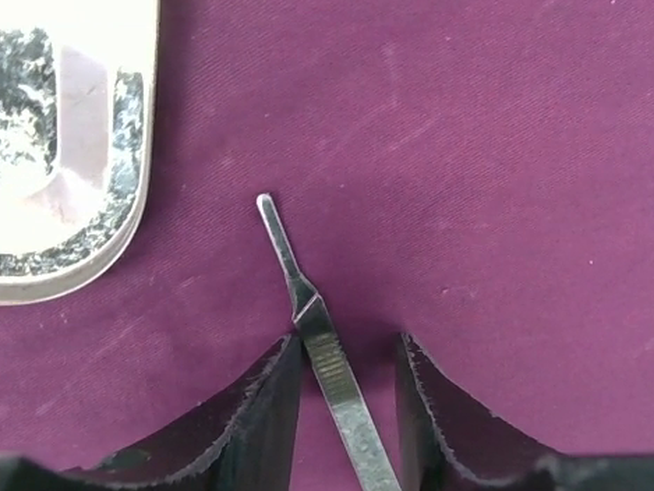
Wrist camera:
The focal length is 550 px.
Is the surface at 233,398 further back in the scene than the surface at 420,161? (yes/no) No
In three-dimensional space, how far apart are the surface at 421,469 and the slim steel handle at 331,371, in metres? I get 0.083 m.
Camera-to-surface at 472,286 range, in metres? I'd say 0.146 m.
Is the surface at 421,469 nearer the camera than the surface at 331,385, or is it the reverse? The surface at 421,469 is in front.
farther from camera: the surface at 110,158 or the slim steel handle at 331,371? The slim steel handle at 331,371 is more distant.
is the camera less than 0.08 m away from the surface at 431,191
(yes/no) No
